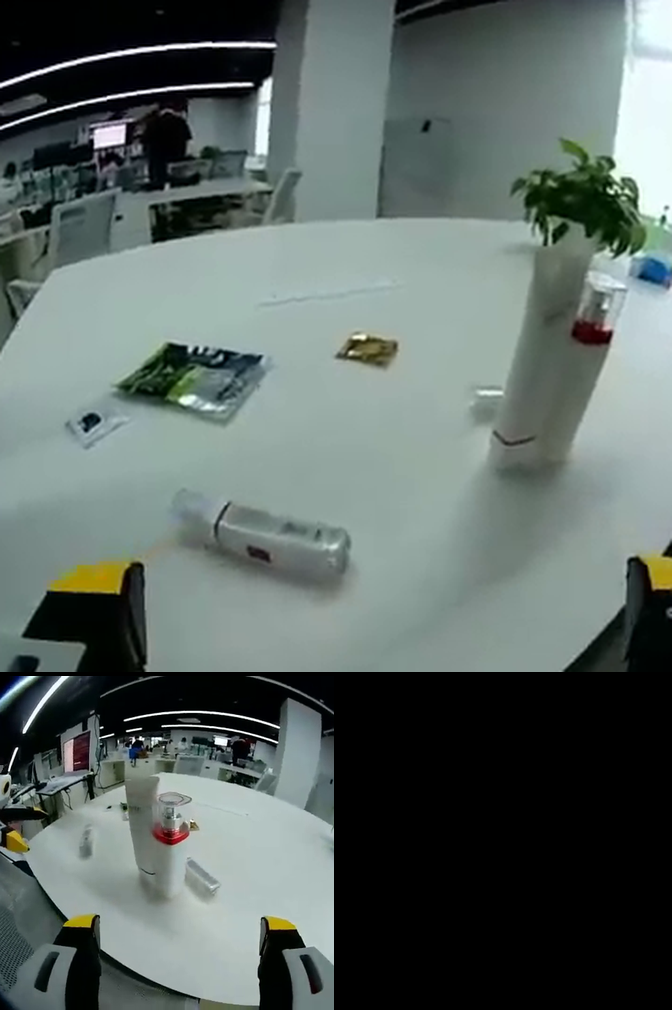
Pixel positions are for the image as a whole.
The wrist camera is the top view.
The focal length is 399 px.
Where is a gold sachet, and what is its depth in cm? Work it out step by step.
Pixel: (368, 348)
Opposite edges: (344, 344), (393, 354)
Span in the image = sqrt((393 - 344)**2 + (354 - 344)**2) = 50 px
Physical span ~ 6.3 cm
Distance = focal length * physical span / span in the image = 399 * 6.3 / 50 = 50.3 cm
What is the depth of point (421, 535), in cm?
26.8
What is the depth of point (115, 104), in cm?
382.2
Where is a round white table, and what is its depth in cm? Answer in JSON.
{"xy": [397, 292], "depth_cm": 66.9}
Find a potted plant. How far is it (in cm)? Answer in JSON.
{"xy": [588, 212], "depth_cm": 87.3}
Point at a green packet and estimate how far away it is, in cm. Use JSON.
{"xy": [190, 378], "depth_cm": 39.5}
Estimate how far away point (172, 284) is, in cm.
65.4
